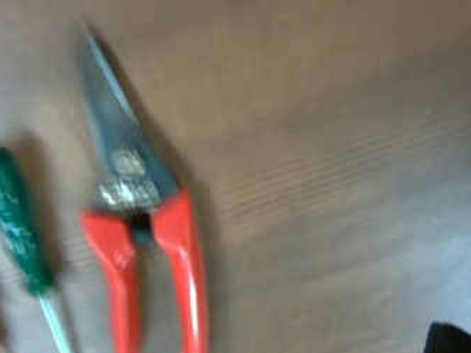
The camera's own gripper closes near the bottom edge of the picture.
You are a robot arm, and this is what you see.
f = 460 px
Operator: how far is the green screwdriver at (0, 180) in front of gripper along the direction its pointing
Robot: 4.2in
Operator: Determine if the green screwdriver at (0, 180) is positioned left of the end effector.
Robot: yes
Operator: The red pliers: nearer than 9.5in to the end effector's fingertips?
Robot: yes
